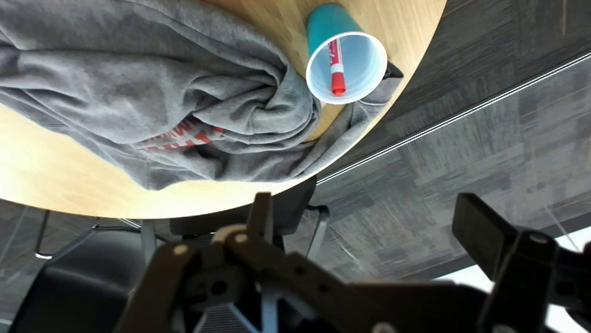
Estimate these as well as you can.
Query: Depth of pixel [411, 218] from the viewer (millimeters)? Just the number.
Result: 2374
Query: What's the camera depth reading for the red-capped marker seen at [337, 69] (millimeters)? Just the number.
Result: 429
Query: Determine whether pixel [389, 206] or pixel [448, 309] is closer to the camera.
Result: pixel [448, 309]
Query: Camera distance of pixel [378, 106] (millimeters)? Just the number.
Result: 531
Query: What's the camera depth reading for pixel [341, 314] (millimeters)? Just the number.
Result: 74
Query: What's the depth of pixel [154, 148] in this frame (millimeters)? Just the number.
Result: 515
Query: Find the depth of pixel [85, 194]. (Unit: millimeters) Just the number.
Result: 661
Query: Measure pixel [85, 194] to the red-capped marker seen at [337, 69], straight line. (Unit: millimeters) Just the number.
Result: 548
